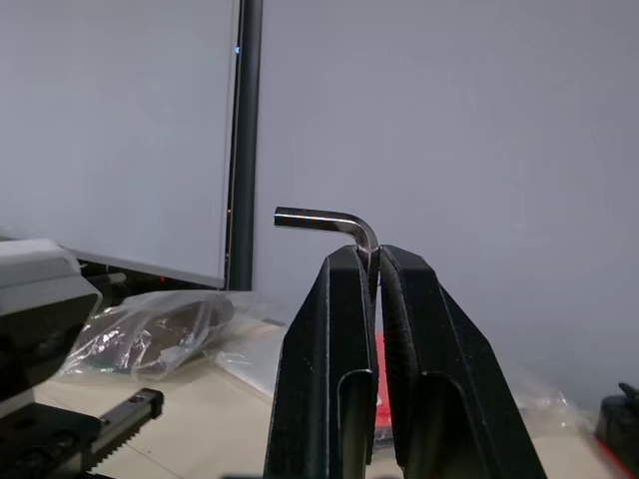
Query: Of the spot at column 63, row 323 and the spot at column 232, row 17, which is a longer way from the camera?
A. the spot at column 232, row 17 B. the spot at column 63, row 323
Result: A. the spot at column 232, row 17
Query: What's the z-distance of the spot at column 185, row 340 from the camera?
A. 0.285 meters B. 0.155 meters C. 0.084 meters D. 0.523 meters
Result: D. 0.523 meters
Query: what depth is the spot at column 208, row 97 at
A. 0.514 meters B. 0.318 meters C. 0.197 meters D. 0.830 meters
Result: D. 0.830 meters
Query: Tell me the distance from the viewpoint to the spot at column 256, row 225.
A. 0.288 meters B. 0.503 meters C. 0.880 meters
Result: C. 0.880 meters
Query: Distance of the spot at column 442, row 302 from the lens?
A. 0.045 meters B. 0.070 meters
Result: B. 0.070 meters
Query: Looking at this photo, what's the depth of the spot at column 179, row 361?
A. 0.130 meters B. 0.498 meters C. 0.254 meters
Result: B. 0.498 meters
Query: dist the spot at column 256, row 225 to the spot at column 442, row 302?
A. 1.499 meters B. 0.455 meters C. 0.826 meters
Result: C. 0.826 meters
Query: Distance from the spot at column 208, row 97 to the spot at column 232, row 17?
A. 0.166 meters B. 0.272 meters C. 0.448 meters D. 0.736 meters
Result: A. 0.166 meters
